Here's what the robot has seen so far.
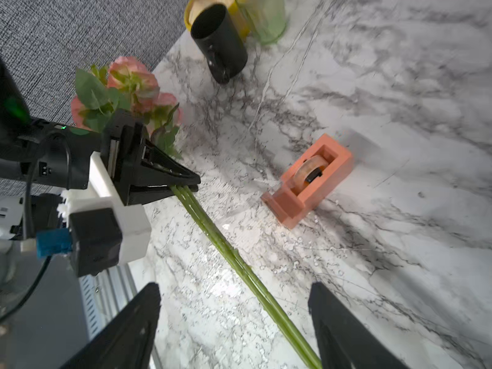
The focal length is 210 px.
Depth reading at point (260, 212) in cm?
Seen from the camera, point (260, 212) lies at a depth of 33.3 centimetres.

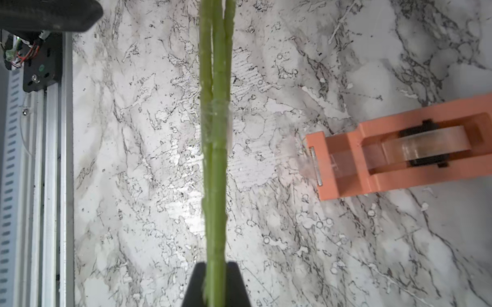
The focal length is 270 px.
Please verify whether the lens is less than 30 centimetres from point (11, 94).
nope

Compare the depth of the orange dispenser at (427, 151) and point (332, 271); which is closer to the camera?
Of the orange dispenser at (427, 151) and point (332, 271), the shallower in depth is the orange dispenser at (427, 151).

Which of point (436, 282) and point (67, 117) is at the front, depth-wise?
Of point (67, 117) and point (436, 282), the one nearer the lens is point (436, 282).

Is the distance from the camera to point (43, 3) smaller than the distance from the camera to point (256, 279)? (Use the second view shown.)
yep

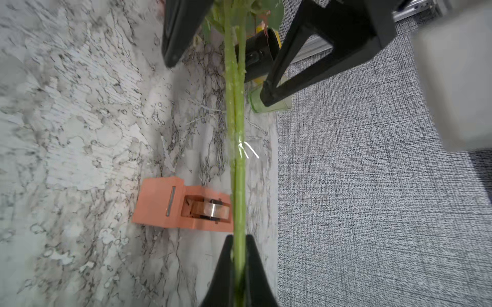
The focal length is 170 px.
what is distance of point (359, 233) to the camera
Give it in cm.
The estimated depth of point (359, 233) from the camera is 43.9 centimetres.

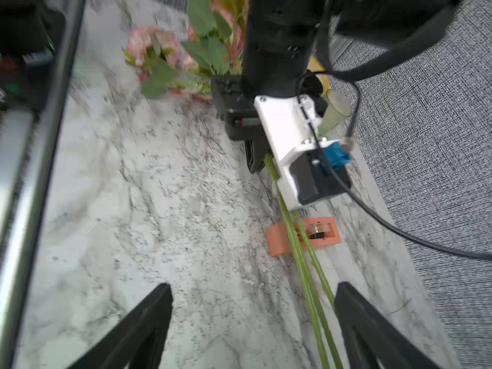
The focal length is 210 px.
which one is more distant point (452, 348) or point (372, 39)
Given point (452, 348) and point (372, 39), the farther one from the lens is point (452, 348).

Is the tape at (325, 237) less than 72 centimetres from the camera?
yep

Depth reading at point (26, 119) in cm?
The range from the camera to point (26, 119) is 27.6 centimetres.

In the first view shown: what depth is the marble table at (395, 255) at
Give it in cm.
In camera coordinates, the marble table at (395, 255) has a depth of 25.3 centimetres.

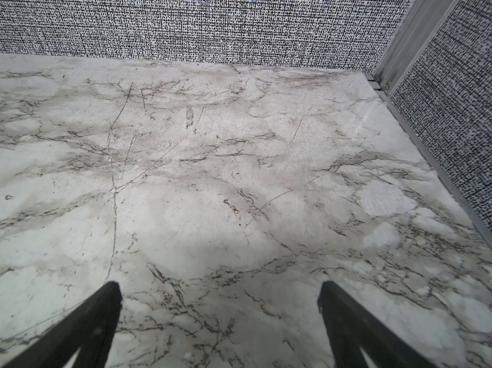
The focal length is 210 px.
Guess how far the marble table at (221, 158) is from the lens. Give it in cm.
Along the camera's viewing axis, the marble table at (221, 158) is 23.9 centimetres out.

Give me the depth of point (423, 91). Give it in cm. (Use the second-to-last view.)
From the look of it, point (423, 91) is 53.7 centimetres from the camera.

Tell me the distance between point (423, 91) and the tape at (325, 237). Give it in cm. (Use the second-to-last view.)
The 3D distance between point (423, 91) and the tape at (325, 237) comes to 51.7 centimetres.

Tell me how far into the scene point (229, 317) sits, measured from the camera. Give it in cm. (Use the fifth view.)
Measured from the camera, point (229, 317) is 15.1 centimetres away.

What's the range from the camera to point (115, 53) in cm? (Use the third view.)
The range from the camera to point (115, 53) is 19.4 centimetres.

